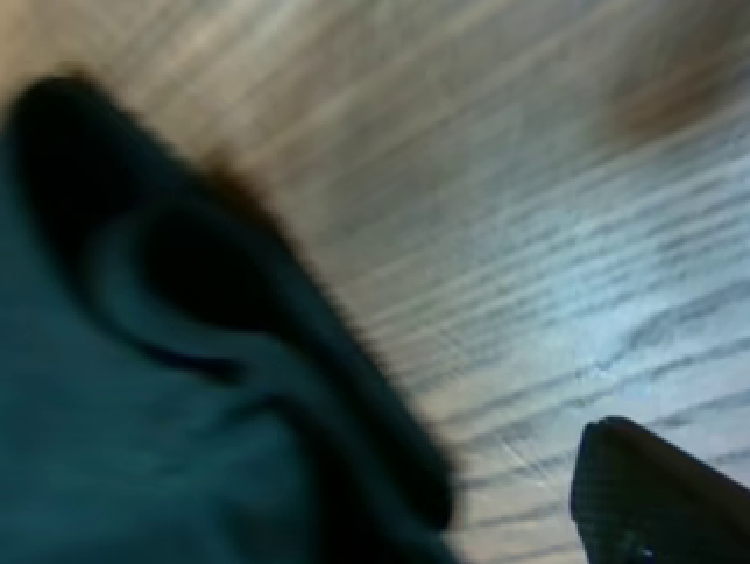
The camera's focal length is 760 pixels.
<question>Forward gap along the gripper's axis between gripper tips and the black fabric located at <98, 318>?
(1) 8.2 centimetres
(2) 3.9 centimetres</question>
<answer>(1) 8.2 centimetres</answer>
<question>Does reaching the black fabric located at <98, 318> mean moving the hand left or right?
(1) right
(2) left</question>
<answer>(2) left</answer>
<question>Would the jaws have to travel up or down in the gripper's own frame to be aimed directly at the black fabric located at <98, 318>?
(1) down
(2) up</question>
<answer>(1) down</answer>
